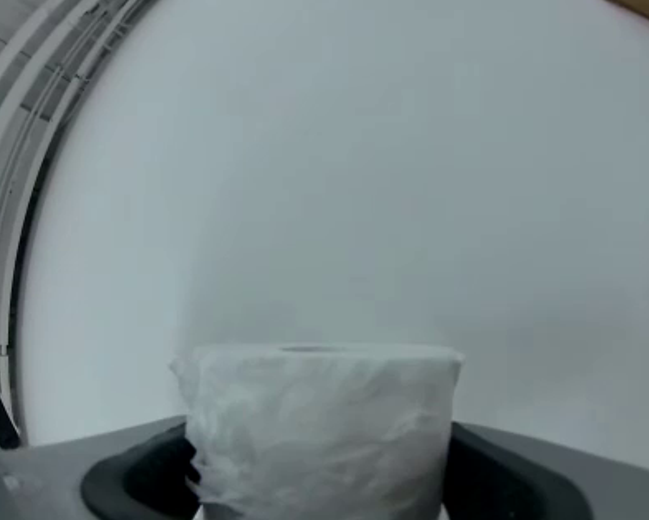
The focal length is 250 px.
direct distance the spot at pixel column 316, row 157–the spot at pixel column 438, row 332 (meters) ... 0.226
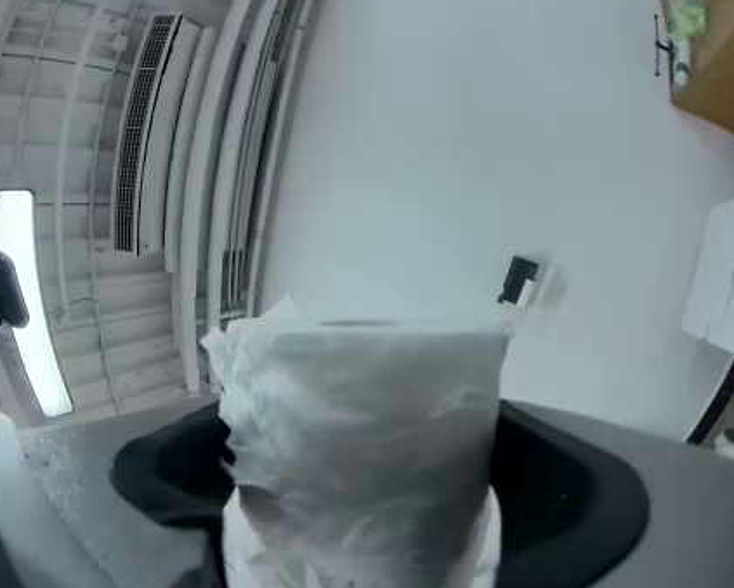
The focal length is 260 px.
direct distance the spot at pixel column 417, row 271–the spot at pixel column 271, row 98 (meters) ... 1.474
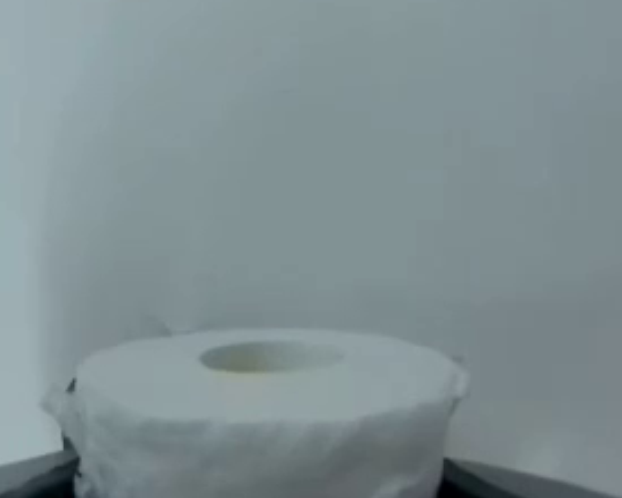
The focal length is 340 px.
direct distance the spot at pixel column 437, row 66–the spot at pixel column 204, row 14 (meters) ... 0.161
